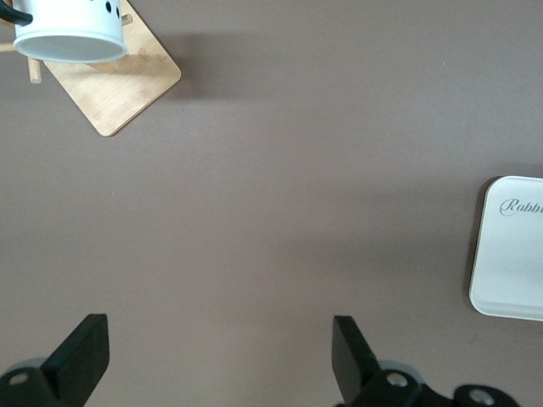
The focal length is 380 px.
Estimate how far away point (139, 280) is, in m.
0.63
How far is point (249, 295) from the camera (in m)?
0.62
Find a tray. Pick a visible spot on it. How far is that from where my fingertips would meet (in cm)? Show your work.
Where the fingertips would meet: at (220, 335), depth ≈ 16.4 cm
Tray: at (521, 266), depth ≈ 58.9 cm
Forward = object depth - fingertip depth = 58.9 - 16.4 = 42.5 cm
Right of the fingertips ≈ 44.3 cm
Down from the fingertips ≈ 5.5 cm
Straight-line distance = sqrt(forward^2 + right^2 + down^2) = sqrt(42.5^2 + 44.3^2 + 5.5^2) = 61.6 cm
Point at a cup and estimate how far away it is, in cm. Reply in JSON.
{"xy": [65, 6], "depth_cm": 29.7}
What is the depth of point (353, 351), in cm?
12.2
